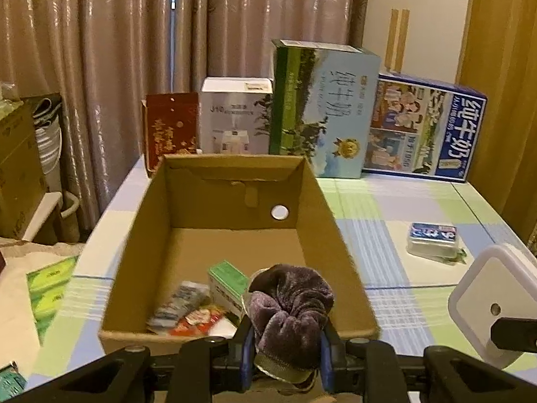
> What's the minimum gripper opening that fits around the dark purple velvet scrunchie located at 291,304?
The dark purple velvet scrunchie located at 291,304: about 3.0 centimetres.
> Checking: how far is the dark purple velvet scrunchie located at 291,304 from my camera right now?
Roughly 14.6 centimetres from the viewpoint.
